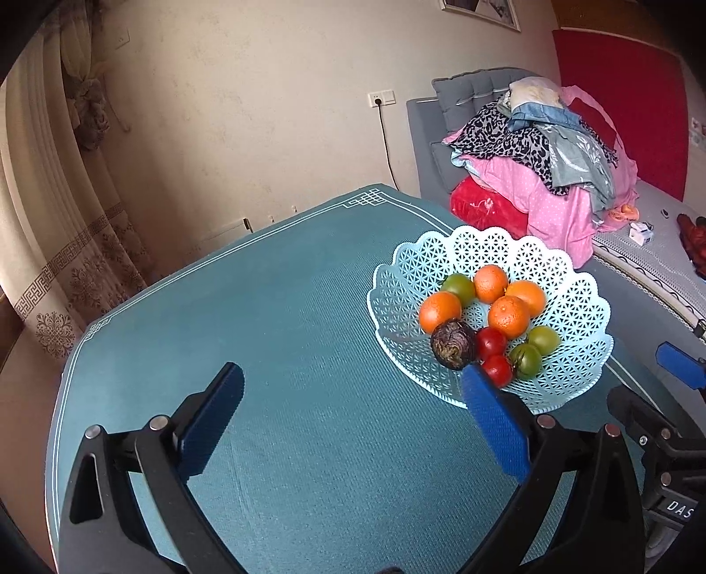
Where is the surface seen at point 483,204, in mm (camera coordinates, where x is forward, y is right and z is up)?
(1264, 705, 454)

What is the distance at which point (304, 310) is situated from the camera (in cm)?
31.1

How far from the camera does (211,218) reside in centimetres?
126.7

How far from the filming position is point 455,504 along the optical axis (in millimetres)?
131

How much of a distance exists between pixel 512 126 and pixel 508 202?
399mm

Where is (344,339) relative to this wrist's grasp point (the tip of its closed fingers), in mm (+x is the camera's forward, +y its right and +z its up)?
(135, -5, -14)

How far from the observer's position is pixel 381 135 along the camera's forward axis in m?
1.430

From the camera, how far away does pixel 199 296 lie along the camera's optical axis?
382 mm

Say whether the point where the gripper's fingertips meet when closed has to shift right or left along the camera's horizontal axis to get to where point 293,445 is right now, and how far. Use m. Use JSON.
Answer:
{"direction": "left", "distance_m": 0.046}

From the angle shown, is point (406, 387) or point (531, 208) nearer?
point (406, 387)

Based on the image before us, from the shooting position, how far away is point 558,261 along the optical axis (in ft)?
0.708

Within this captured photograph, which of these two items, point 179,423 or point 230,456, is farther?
point 230,456

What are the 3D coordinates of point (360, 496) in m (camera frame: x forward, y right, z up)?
(0.152, 0.007, -0.146)

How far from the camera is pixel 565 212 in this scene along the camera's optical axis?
2.666ft

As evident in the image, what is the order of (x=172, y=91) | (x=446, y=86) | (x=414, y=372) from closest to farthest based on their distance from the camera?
(x=414, y=372)
(x=172, y=91)
(x=446, y=86)

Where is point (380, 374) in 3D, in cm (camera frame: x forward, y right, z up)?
(22.8, 2.6, -7.3)

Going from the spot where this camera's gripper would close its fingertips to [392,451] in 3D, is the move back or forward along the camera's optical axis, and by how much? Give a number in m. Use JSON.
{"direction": "forward", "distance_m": 0.044}

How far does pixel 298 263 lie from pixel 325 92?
128.4 centimetres

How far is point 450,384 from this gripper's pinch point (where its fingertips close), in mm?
82

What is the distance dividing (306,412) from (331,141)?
4.762ft

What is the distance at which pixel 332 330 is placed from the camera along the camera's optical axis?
0.279 m

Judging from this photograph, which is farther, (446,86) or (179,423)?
(446,86)

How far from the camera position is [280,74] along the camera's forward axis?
40.24 inches

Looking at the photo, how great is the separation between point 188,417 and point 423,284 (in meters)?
0.240

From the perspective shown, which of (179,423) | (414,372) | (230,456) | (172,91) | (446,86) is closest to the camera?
(179,423)

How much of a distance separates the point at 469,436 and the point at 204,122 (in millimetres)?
1483

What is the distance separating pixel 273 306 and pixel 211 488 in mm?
223
